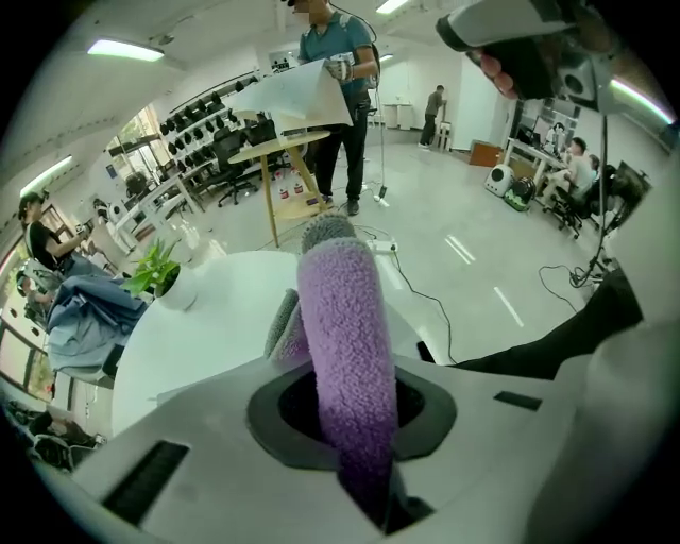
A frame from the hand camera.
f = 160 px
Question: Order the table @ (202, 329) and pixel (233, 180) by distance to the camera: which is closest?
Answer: the table @ (202, 329)

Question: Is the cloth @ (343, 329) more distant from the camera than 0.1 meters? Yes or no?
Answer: no

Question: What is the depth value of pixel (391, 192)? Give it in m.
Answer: 1.63 meters

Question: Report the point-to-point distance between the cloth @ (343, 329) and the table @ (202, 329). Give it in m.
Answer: 0.19 meters

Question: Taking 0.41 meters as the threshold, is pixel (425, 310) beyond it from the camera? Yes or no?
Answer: yes

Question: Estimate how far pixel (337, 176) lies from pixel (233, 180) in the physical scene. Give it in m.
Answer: 1.55 meters

